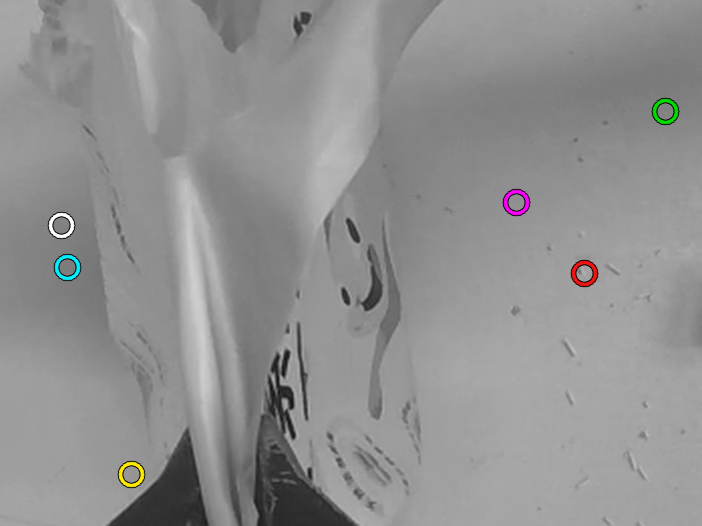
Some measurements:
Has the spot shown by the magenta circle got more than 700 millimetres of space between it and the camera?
no

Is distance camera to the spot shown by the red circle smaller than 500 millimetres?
yes

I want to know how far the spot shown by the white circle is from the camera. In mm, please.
447

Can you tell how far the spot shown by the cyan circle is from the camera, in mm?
441

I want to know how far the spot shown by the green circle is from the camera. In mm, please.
364

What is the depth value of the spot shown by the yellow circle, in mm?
409

